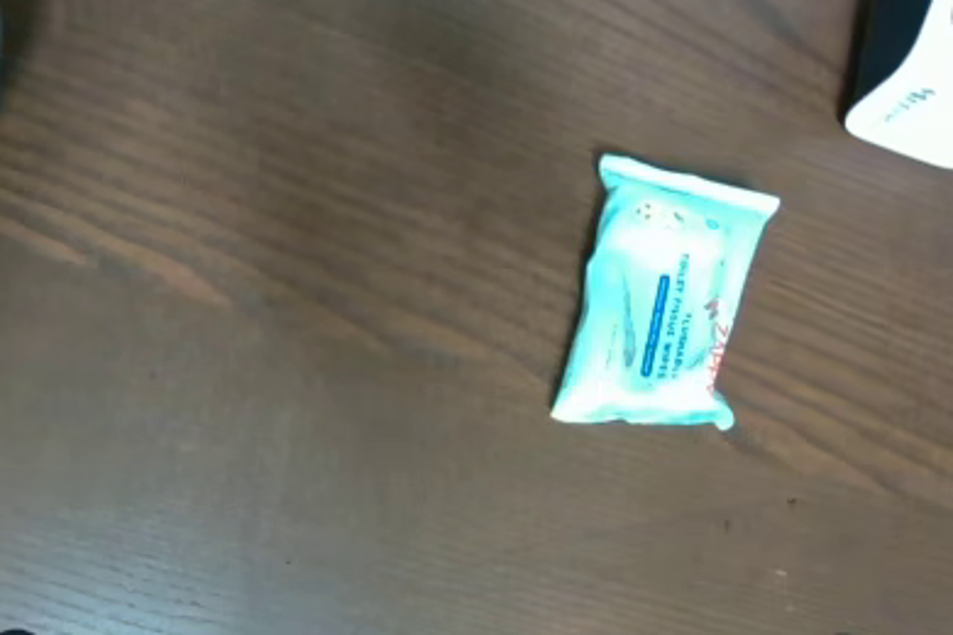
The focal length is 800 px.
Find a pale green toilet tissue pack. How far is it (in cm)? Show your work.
Location: (685, 223)
Edges: (643, 424), (690, 176)
Span in the image = sqrt((690 - 643)^2 + (424 - 176)^2) = 252 px
True span ≈ 12.1 cm
Distance from the camera = focal length * true span / span in the image = 800 * 12.1 / 252 = 38.4 cm
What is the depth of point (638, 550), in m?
0.385
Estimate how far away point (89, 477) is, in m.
0.332
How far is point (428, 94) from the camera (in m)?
0.378
